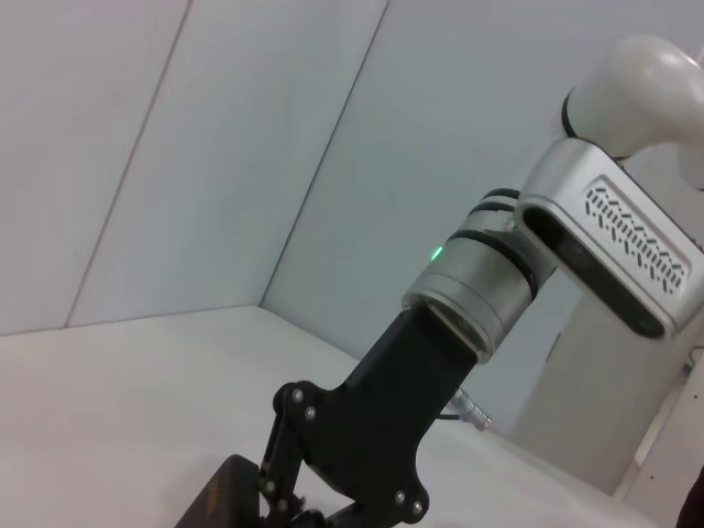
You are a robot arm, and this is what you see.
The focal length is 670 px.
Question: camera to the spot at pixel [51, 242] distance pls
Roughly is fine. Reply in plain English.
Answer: The z-distance from the camera to the spot at pixel [51, 242] is 52 centimeters.

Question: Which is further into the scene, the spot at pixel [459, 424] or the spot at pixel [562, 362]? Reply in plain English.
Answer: Seen from the camera, of the spot at pixel [459, 424] and the spot at pixel [562, 362] the further one is the spot at pixel [562, 362].

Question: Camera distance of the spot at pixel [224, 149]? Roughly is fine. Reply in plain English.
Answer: The spot at pixel [224, 149] sits 68 centimeters from the camera.

